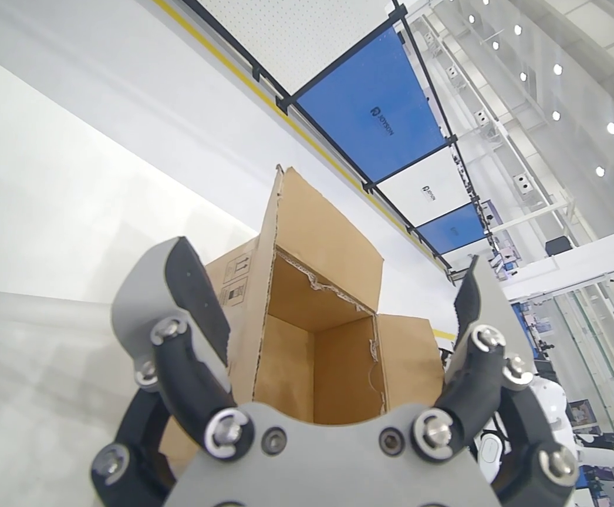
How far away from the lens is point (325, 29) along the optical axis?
1.862 m

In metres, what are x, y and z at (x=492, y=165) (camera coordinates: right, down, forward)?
(4.617, -2.182, 6.439)

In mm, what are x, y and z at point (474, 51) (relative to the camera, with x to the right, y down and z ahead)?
(4617, -5637, 6956)

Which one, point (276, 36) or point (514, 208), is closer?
point (276, 36)

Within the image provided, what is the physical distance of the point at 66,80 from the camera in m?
0.999

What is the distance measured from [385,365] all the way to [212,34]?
2381 millimetres

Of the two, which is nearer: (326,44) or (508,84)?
(326,44)

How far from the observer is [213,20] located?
179.7 cm

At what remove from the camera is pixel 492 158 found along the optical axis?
6454 mm

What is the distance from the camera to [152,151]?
118.6 cm

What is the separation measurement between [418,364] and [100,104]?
137.7 cm

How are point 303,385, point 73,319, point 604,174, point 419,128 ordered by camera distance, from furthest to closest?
point 604,174 > point 419,128 > point 303,385 > point 73,319

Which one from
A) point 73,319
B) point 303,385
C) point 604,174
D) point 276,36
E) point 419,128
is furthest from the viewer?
point 604,174

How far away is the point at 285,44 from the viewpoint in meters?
1.937

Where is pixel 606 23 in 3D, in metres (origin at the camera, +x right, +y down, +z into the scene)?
(6.707, -5.226, 4.792)

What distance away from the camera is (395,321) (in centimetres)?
53.9

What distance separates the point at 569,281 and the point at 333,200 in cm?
609.3

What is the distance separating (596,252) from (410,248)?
14.957 feet

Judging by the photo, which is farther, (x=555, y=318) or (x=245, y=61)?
(x=555, y=318)

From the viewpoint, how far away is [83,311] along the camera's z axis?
32.9cm

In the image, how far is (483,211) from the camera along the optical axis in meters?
3.905

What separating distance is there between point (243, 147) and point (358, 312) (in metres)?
1.478

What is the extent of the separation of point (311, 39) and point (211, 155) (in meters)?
1.244
